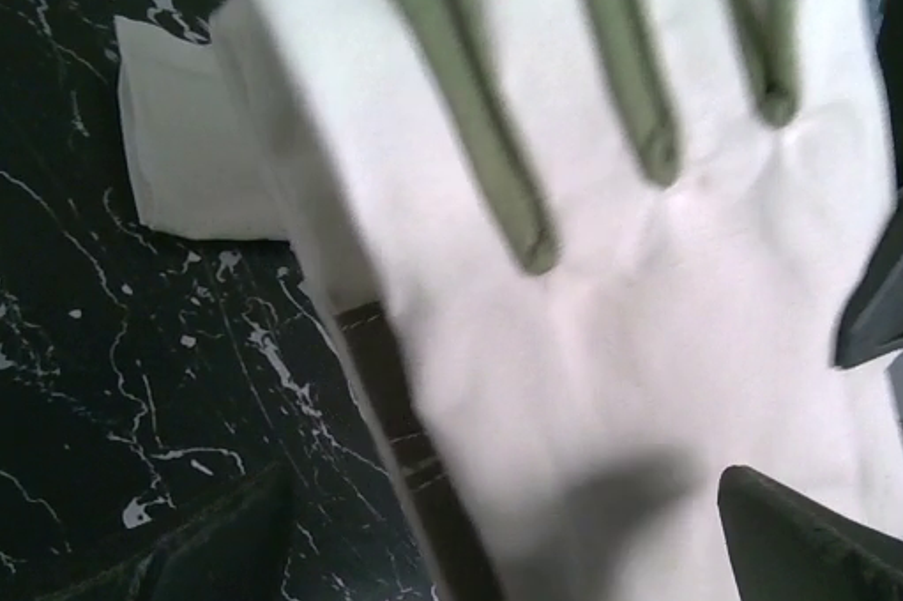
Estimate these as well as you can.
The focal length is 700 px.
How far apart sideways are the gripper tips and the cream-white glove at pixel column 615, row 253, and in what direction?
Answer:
2.2 cm to the right.
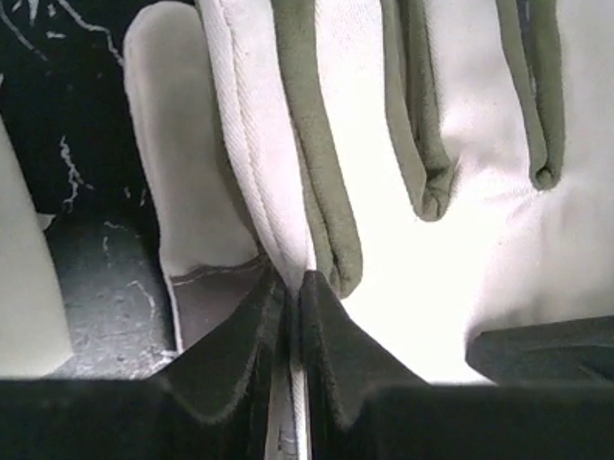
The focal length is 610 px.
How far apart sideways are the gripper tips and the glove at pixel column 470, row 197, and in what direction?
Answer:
5.0 cm to the right.
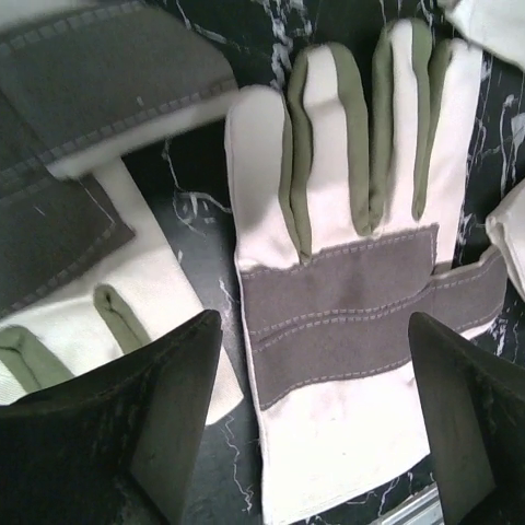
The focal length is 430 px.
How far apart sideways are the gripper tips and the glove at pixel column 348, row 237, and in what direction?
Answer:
1.6 cm to the right.
